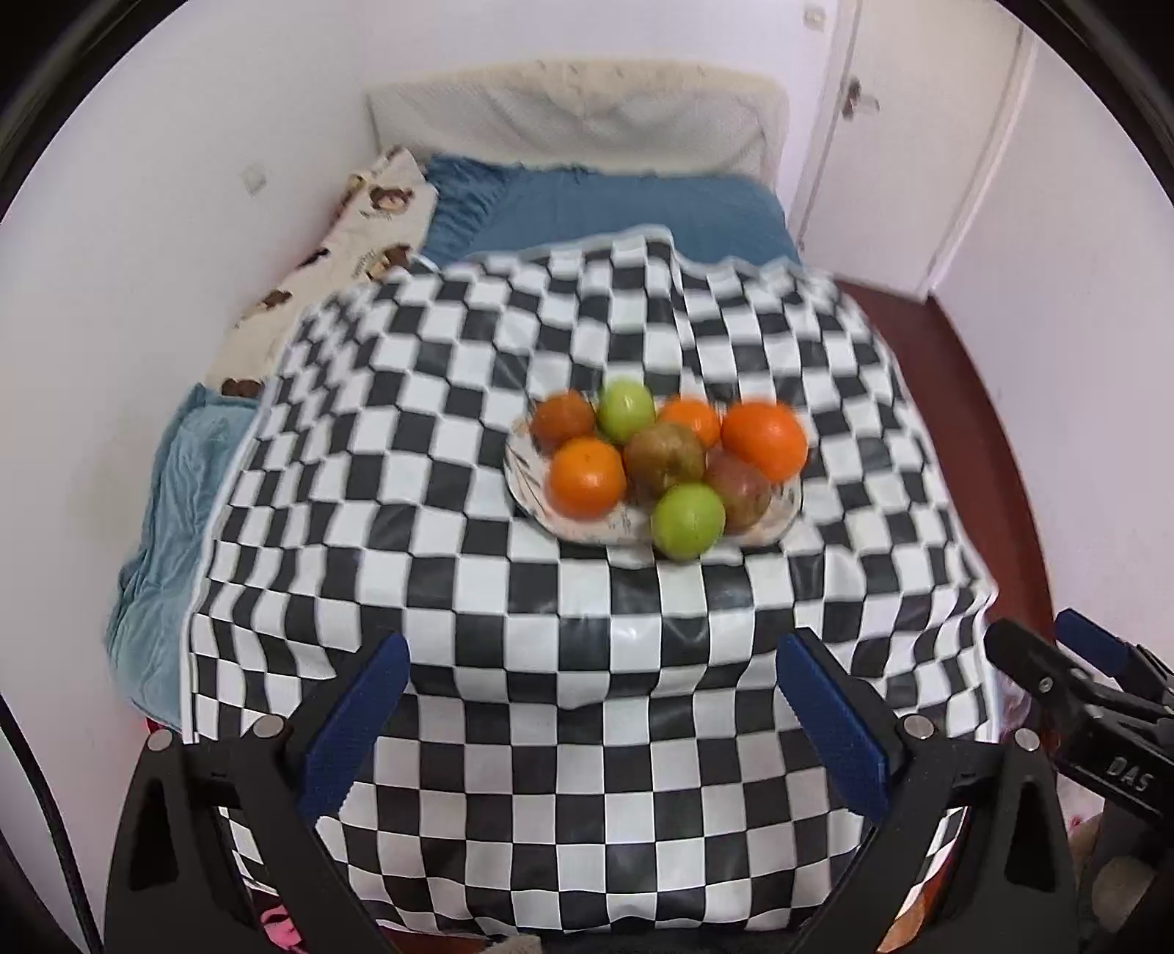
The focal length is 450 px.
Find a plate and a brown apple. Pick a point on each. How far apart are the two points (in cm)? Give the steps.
Plate: at (625, 528), depth ≈ 37.8 cm
Brown apple: at (739, 485), depth ≈ 35.1 cm
Gap across the image ≈ 9.8 cm
Depth gap = 37.8 − 35.1 = 2.7 cm
Straight-line distance = √(gap across the image² + depth gap²) = √(9.8² + 2.7²) = 10.2 cm
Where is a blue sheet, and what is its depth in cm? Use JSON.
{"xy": [486, 207], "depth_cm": 122.5}
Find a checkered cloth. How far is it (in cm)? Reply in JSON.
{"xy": [593, 750], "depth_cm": 33.6}
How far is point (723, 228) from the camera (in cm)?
115.9
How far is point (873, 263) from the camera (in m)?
1.700
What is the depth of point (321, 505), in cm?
34.9
